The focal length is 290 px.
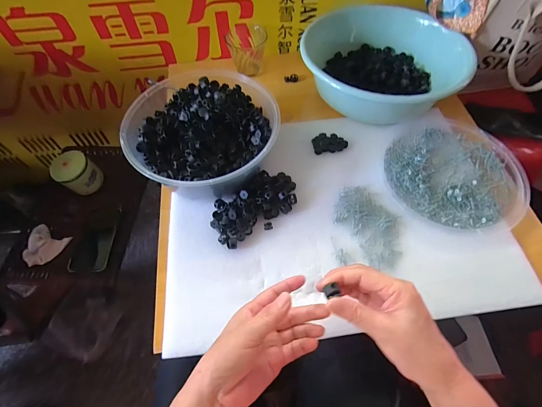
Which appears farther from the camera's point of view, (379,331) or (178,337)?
(178,337)

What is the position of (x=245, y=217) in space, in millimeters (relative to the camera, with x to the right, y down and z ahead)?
(-40, 22, 461)

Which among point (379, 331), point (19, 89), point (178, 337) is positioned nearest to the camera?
point (379, 331)

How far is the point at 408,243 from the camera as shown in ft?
1.49

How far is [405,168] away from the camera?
511mm

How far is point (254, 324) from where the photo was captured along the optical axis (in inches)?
11.70

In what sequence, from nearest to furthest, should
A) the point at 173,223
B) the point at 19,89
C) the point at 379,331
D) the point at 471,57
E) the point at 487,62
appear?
1. the point at 379,331
2. the point at 173,223
3. the point at 471,57
4. the point at 487,62
5. the point at 19,89

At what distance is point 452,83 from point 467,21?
0.462ft

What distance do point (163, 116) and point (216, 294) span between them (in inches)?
12.53

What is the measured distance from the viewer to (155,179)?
0.42 metres

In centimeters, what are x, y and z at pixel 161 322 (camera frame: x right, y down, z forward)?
(-15.3, 16.6, 40.8)

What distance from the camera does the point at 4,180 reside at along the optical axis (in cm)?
118.5

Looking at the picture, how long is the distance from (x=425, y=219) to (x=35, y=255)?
0.82m

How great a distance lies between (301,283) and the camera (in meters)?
0.37

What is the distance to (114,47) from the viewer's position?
2.168ft

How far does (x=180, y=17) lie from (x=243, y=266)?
1.795 ft

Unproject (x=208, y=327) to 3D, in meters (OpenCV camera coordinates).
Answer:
(-0.087, 0.173, 0.406)

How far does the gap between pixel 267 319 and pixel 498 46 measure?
2.255 ft

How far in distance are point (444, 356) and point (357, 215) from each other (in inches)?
9.48

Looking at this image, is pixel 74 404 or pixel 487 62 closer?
pixel 487 62

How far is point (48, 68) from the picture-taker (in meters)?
0.69

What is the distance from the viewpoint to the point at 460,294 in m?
0.42

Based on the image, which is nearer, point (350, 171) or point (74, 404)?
point (350, 171)
